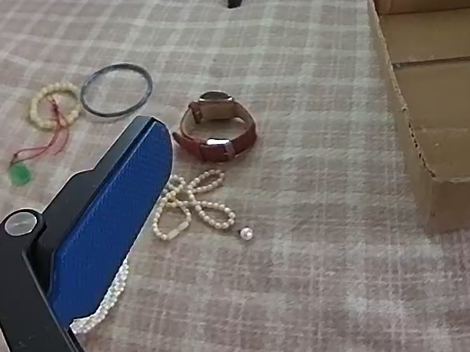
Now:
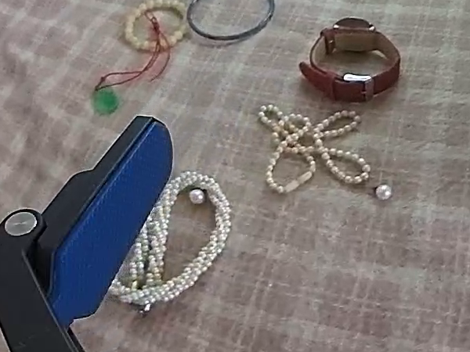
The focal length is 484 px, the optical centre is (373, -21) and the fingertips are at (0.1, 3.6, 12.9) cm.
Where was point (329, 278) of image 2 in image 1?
[209, 305]
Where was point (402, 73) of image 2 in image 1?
[258, 135]
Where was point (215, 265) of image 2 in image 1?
[120, 301]
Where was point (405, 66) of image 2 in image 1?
[261, 129]
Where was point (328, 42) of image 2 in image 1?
[196, 113]
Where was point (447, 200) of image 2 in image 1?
[300, 237]
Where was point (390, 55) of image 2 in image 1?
[247, 121]
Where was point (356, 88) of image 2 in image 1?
[218, 150]
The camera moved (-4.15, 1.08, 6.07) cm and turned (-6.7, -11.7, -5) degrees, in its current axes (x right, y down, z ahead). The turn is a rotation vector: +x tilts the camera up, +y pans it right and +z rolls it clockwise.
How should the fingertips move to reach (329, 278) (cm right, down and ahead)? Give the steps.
Match in image 1: (209, 305)
Lens distortion: too large to triangulate
Estimated depth ≈ 20.8 cm
Right of the camera ≈ -2.2 cm
Down from the camera ≈ 15.0 cm
From the fingertips = (right, down, depth) - fingertips = (-2.2, 15.0, 20.8) - (0.1, 3.6, 12.9) = (-2.3, 11.4, 7.9) cm
Between the fingers? no
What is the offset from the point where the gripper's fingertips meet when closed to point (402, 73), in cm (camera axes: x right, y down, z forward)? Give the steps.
Match in image 1: (258, 135)
Lens distortion: too large to triangulate
Estimated depth ≈ 31.5 cm
Right of the camera = (x - centre x) × depth / focal length = (402 - 373) × 31.5 / 484 = 1.9 cm
Down from the camera = (y - centre y) × depth / focal length = (73 - (-21)) × 31.5 / 484 = 6.1 cm
From the fingertips = (right, down, depth) - fingertips = (1.9, 6.1, 31.5) - (0.1, 3.6, 12.9) = (1.8, 2.5, 18.6) cm
Between the fingers? no
